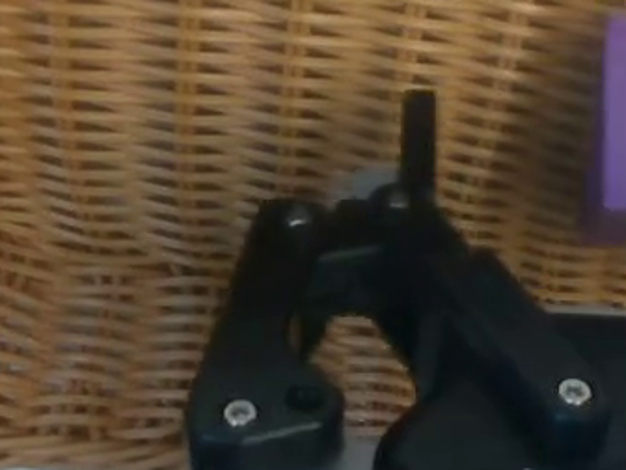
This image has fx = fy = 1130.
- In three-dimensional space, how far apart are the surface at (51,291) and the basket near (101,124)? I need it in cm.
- about 5.1 cm
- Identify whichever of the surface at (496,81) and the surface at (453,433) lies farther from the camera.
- the surface at (496,81)
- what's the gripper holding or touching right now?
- it doesn't clearly have hold of anything, though there's a pale greyish thing partly hidden behind its fingers.
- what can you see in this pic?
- a black gripper with metal screws, a tan woven wicker surface, part of something purple at the right edge, and a pale greyish thing behind the gripper.
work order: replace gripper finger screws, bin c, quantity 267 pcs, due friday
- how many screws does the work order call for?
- 267 pcs
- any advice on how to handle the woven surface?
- go gently and keep the fingertips from snagging in the gaps of the weave.
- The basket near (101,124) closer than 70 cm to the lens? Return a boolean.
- true
